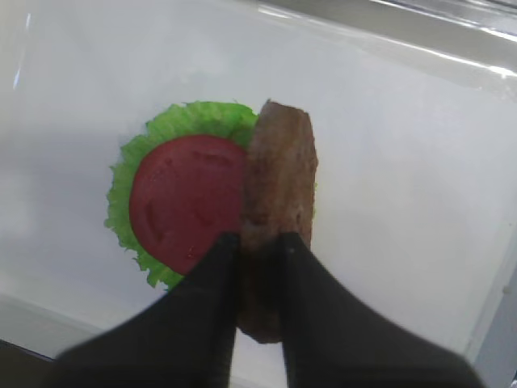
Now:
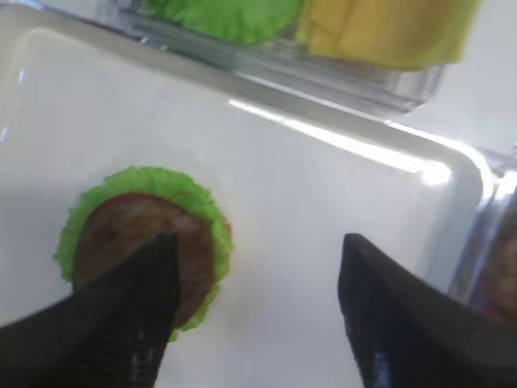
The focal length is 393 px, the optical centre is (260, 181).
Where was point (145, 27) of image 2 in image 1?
out of view
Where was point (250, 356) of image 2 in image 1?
hidden
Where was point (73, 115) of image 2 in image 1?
[75, 59]
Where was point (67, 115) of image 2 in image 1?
[68, 59]
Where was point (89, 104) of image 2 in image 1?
[91, 44]
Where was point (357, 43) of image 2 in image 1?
out of view
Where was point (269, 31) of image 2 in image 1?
out of view
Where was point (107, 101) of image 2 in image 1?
[111, 39]
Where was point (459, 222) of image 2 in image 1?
out of view
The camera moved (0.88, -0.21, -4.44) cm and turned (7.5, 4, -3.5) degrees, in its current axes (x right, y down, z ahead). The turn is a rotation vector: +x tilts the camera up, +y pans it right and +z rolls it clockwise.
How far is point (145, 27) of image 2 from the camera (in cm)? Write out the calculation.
Match in image 1: out of view, so can't triangulate
Depth by eye ~ 28.3 cm
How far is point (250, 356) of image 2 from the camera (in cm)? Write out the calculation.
Match in image 1: hidden, so can't triangulate
Depth by eye ~ 28.4 cm
